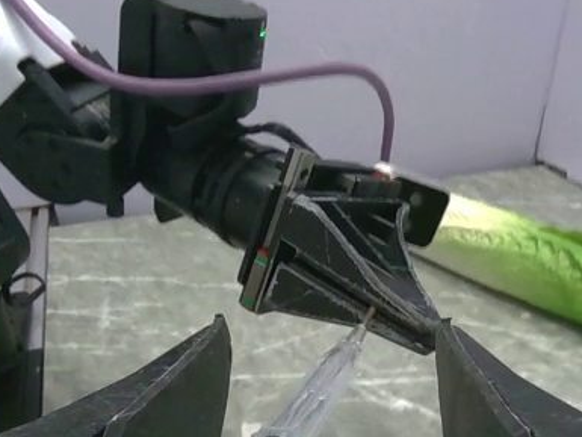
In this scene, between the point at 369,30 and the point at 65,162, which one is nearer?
the point at 65,162

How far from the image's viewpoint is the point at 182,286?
609mm

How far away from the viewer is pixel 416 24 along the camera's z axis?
2.609 ft

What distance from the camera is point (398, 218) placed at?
306 mm

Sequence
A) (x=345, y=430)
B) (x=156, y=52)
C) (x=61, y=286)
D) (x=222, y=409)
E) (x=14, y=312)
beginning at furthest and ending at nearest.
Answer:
(x=61, y=286)
(x=14, y=312)
(x=345, y=430)
(x=156, y=52)
(x=222, y=409)

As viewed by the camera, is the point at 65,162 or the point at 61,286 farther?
the point at 61,286

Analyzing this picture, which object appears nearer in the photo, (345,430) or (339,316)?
(339,316)

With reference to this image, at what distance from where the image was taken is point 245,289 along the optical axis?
0.279m

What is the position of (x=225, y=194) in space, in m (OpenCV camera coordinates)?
(-0.033, -0.012, 0.312)

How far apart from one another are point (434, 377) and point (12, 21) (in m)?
0.384

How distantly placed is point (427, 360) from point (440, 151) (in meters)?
0.461

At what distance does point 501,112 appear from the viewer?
0.897 metres

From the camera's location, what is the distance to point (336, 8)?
754mm

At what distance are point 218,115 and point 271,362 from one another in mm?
257

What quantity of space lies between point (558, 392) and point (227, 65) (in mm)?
371

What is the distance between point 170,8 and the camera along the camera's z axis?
0.294 metres

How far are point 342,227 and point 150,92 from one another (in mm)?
121

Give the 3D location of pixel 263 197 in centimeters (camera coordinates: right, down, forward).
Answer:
(-1.2, -0.9, 27.3)

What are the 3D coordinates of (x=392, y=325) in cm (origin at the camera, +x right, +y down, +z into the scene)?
(4.1, 4.3, 23.5)

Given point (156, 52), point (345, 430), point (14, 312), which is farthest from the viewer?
point (14, 312)

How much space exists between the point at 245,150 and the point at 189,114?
33 mm

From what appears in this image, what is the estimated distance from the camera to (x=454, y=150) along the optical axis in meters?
0.896

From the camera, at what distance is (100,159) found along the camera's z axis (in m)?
0.328
